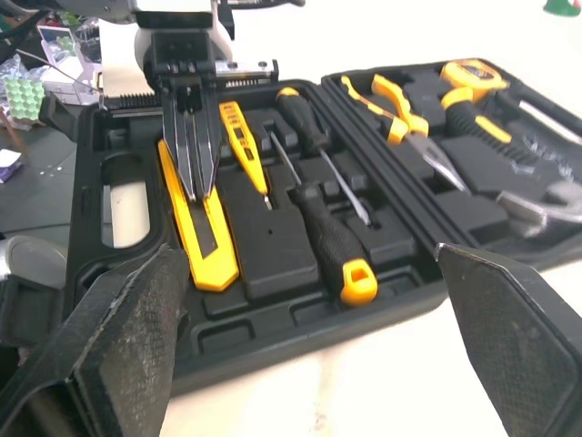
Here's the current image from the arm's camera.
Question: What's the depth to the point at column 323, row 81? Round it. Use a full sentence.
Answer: Relative to the camera, the point at column 323, row 81 sits at a depth of 32 cm.

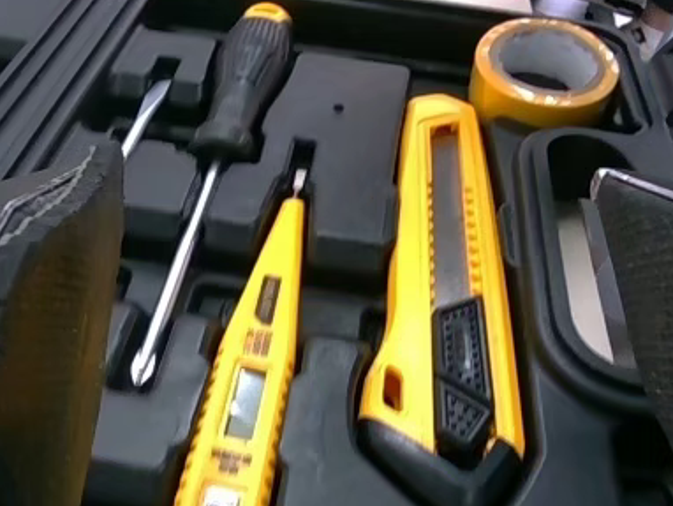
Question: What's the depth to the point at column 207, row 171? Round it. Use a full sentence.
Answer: Relative to the camera, the point at column 207, row 171 sits at a depth of 19 cm.

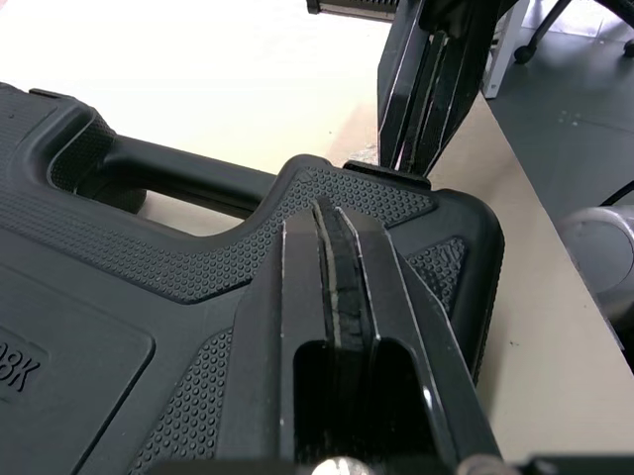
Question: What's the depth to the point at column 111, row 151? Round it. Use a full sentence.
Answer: Relative to the camera, the point at column 111, row 151 sits at a depth of 14 cm.

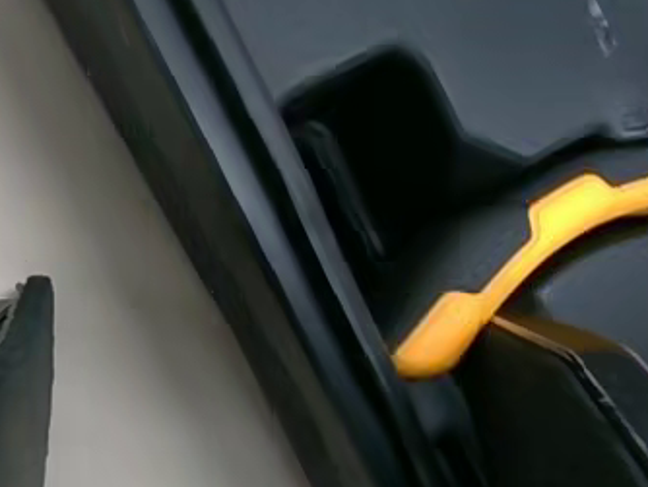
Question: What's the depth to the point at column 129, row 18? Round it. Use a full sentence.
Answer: Relative to the camera, the point at column 129, row 18 sits at a depth of 7 cm.

